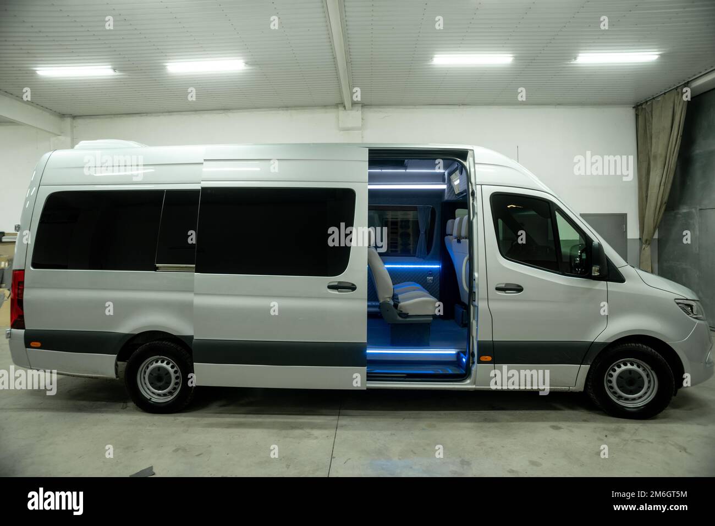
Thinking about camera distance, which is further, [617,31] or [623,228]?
[623,228]

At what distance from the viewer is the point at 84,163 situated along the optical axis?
10.7 feet

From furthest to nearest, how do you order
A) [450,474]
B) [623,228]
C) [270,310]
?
[623,228]
[270,310]
[450,474]

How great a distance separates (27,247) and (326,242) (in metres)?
2.58

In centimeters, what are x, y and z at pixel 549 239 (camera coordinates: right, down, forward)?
(159, -19, 312)

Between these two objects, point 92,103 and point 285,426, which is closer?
point 285,426

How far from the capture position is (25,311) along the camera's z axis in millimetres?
3203

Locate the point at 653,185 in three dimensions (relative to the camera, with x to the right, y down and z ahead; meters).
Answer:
(5.14, -1.35, 6.57)

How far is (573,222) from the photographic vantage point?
314 centimetres

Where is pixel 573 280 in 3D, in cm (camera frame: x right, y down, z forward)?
(175, 14, 306)

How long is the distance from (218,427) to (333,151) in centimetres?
243

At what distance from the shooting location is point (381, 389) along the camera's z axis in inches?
138

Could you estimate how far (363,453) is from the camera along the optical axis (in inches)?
104

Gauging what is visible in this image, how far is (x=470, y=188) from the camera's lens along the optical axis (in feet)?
10.4

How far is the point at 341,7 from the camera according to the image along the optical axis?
175 inches

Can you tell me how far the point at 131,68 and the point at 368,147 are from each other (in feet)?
16.3

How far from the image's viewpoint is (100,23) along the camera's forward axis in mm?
4805

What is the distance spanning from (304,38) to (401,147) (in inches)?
122

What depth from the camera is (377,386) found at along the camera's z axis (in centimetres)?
308

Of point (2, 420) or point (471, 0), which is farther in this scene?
point (471, 0)

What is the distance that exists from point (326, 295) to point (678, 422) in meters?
3.10

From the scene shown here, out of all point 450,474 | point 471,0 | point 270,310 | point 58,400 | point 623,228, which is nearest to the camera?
point 450,474
